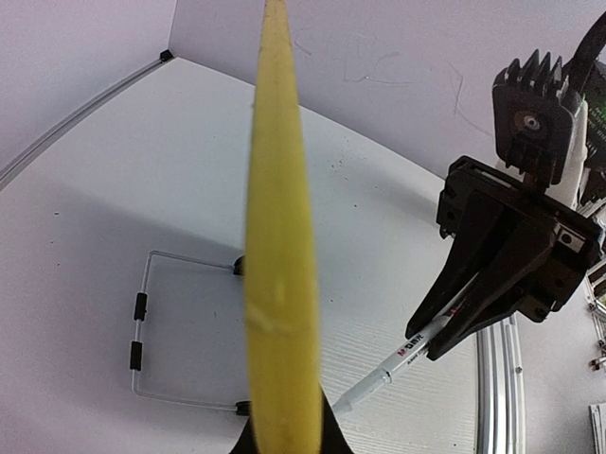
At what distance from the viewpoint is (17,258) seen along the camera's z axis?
0.265 meters

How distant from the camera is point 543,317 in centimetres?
14.9

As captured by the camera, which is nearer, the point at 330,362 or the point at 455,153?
the point at 330,362

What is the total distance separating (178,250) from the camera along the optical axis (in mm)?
353

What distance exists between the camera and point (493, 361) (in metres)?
0.396

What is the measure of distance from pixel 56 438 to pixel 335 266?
37.9 centimetres

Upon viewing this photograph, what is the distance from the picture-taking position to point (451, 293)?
0.142m

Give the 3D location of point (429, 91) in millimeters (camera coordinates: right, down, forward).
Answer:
(279, -269, 592)

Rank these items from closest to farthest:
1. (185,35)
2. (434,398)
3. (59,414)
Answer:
(59,414)
(434,398)
(185,35)

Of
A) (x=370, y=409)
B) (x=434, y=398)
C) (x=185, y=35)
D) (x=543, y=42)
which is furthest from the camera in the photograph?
(x=185, y=35)

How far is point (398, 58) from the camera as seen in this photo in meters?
0.565

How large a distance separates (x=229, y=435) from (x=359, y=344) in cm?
18.2

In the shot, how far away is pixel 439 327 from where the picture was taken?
13.5 cm

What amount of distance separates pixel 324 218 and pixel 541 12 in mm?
600

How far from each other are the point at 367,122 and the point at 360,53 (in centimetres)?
15.4

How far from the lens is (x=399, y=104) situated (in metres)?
0.627

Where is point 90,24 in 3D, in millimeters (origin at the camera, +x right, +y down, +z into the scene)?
(-330, -318, 380)

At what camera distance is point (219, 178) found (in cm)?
44.6

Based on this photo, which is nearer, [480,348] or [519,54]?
[480,348]

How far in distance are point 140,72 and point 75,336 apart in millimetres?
550

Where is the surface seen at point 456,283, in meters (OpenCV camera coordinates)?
(0.078, 0.030, 0.141)

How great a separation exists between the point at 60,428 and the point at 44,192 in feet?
0.925

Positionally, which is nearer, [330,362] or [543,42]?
[330,362]
